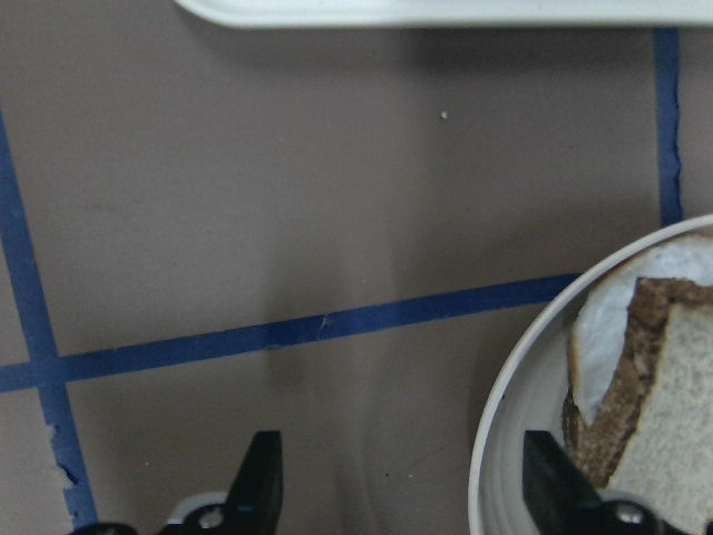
distance from camera to the bread located at x=668, y=424 ... 6.2 in
distance from camera to the spot at x=632, y=262 ... 6.8 in
distance from camera to the spot at x=447, y=207 ... 7.4 in
distance from camera to the spot at x=445, y=357 ... 7.8 in
distance from camera to the spot at x=502, y=37 ... 7.1 in
distance from camera to the spot at x=150, y=83 ... 6.7 in
the spot at x=372, y=327 z distance from camera ... 7.6 in
